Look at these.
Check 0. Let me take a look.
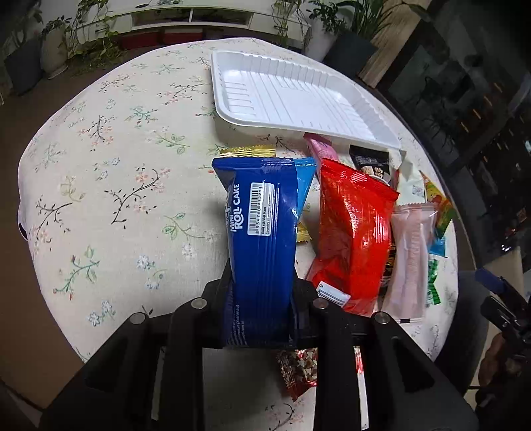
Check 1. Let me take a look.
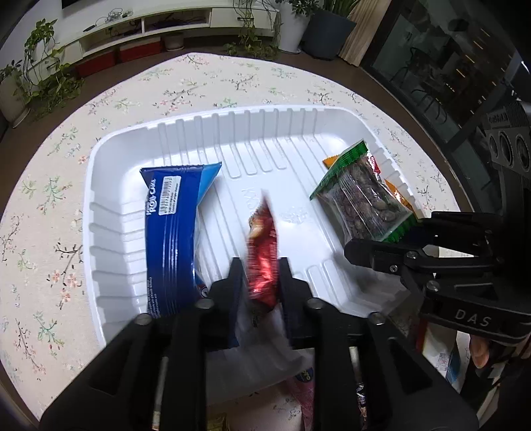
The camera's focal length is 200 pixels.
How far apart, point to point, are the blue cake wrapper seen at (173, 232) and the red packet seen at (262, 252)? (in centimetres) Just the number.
5.3
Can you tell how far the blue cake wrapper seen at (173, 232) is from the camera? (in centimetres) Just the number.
11.2
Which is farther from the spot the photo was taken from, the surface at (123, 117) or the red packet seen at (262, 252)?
surface at (123, 117)
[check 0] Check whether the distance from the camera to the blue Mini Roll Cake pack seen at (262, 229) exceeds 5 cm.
yes
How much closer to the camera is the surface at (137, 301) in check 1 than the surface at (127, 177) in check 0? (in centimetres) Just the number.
3.6
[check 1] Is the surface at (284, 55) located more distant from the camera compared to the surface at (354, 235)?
yes
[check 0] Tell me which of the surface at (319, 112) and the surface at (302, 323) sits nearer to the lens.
surface at (302, 323)
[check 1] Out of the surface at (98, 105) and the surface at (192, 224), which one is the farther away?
surface at (98, 105)
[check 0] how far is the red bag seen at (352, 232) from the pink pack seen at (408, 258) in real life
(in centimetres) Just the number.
7.6
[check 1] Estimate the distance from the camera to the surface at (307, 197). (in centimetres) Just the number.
18.2
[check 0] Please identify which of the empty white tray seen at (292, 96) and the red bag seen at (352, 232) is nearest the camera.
red bag
